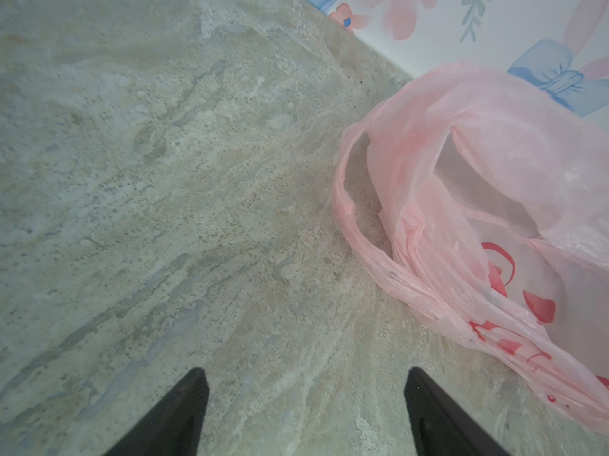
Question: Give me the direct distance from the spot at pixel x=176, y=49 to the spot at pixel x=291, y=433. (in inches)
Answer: 10.0

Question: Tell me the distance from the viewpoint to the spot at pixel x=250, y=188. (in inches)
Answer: 7.2

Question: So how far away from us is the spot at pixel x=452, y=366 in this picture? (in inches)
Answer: 8.5

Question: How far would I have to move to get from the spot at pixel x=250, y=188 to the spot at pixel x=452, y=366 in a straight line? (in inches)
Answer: 8.6

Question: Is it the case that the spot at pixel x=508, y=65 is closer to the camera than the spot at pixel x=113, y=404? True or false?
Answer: false

